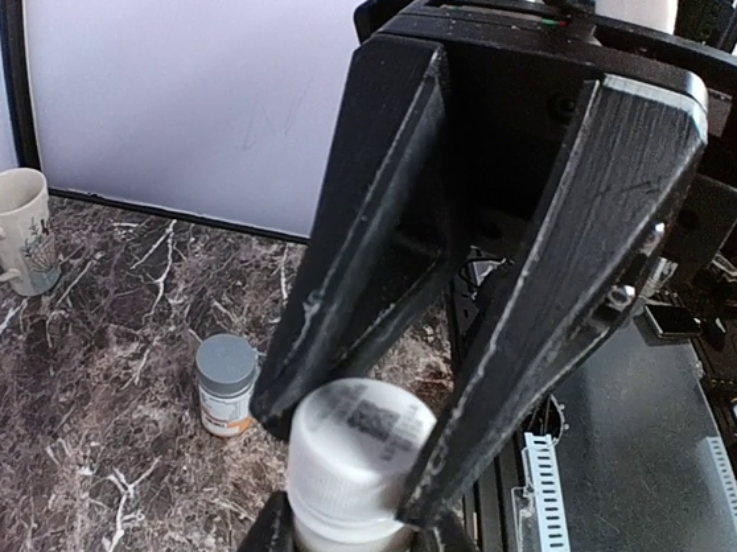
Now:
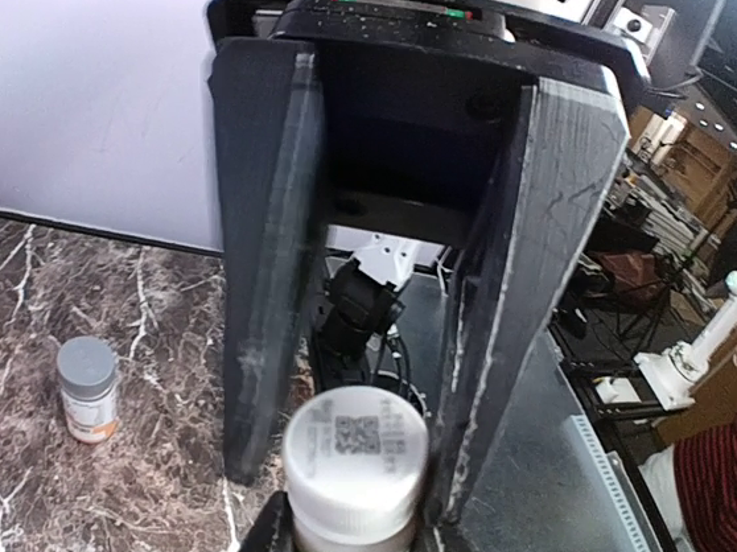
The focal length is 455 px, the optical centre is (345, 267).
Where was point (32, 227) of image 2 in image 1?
[173, 222]
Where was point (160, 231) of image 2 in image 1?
[304, 228]
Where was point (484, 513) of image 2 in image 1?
[609, 534]
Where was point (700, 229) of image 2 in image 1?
out of view
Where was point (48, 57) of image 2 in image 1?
[184, 58]
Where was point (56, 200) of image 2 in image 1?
[198, 195]
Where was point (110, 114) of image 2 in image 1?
[251, 112]
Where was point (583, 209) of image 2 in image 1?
moved
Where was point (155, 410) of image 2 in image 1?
hidden
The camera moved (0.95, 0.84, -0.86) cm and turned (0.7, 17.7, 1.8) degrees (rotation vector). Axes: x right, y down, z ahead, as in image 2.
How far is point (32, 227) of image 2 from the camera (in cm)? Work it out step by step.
Same point in image 1: (173, 222)
Lens distortion: too large to triangulate
Estimated depth ≈ 53.6 cm
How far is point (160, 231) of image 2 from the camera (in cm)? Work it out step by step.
Same point in image 1: (304, 228)
Lens distortion: too large to triangulate
Estimated depth ≈ 69.4 cm
